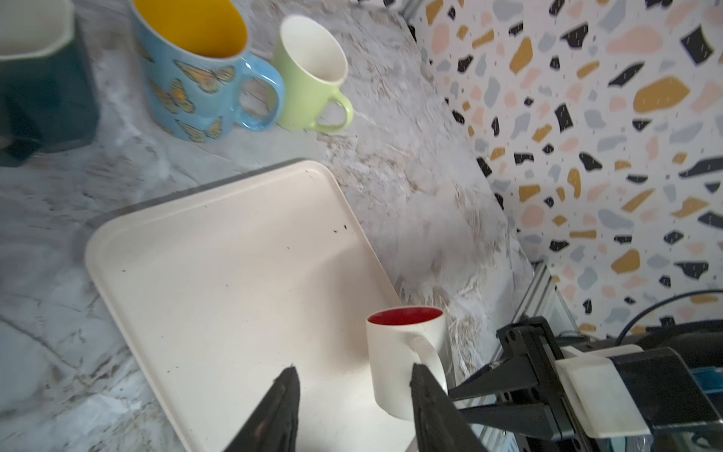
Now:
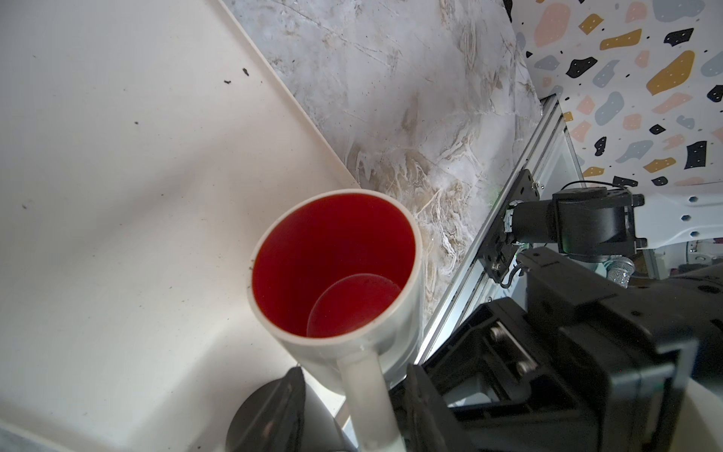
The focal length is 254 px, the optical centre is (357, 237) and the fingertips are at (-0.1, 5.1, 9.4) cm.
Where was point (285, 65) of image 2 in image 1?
[365, 225]
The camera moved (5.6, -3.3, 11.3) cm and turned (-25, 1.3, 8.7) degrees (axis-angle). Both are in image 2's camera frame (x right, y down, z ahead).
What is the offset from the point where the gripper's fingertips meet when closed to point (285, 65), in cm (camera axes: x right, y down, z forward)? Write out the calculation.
Same point in image 1: (365, 225)
Lens distortion: small
With the camera's turn undone = (365, 225) rotated by (25, -1.3, -8.7) degrees = (348, 103)
Disparity in x = 348 - 285 = 63 px
Pixels from centre = 348 - 357 = -9 px
Depth = (focal length * move right - pixels from centre * move ahead) / disparity = (254 * 5.6 - (-9) * 11.3) / 63 = (1422.4 - (-101.7)) / 63 = 1524.1 / 63 = 24.2 cm
Right of the camera: about -6.8 cm
Down from the camera: about -15.4 cm
Offset = (right, down, depth) - fingertips = (-6.8, -15.4, 24.2) - (-0.1, 5.1, 9.4) = (-6.7, -20.5, 14.8) cm
Between the fingers? no
